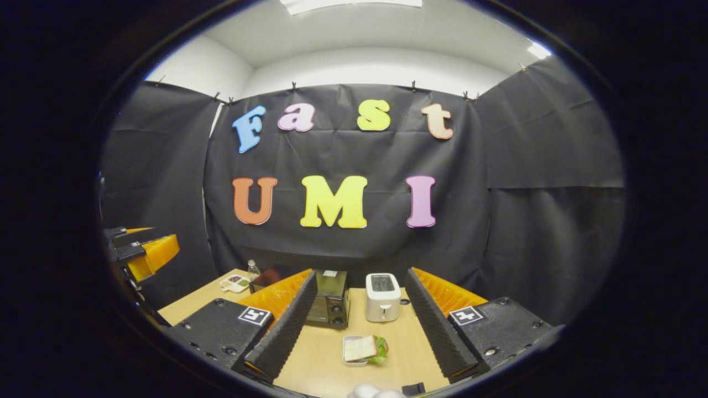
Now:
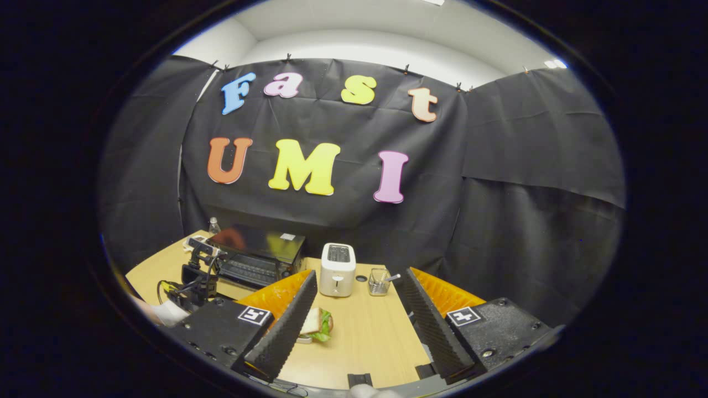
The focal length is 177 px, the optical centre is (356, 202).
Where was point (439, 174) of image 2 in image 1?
[466, 191]
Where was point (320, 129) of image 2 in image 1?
[343, 161]
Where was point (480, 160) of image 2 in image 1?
[502, 169]
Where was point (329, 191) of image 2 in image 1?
[363, 224]
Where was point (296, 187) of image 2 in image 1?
[329, 223]
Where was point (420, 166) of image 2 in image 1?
[447, 185]
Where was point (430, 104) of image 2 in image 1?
[445, 120]
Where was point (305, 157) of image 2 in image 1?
[333, 192]
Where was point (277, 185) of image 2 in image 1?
[309, 223]
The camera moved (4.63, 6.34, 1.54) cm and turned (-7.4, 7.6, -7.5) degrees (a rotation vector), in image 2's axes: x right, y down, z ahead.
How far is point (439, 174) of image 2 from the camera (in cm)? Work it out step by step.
In image 1: (466, 191)
Lens distortion: too large to triangulate
Depth ≈ 90.6 cm
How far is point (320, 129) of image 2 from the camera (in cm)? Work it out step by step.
In image 1: (343, 161)
Lens distortion: too large to triangulate
Depth ≈ 85.2 cm
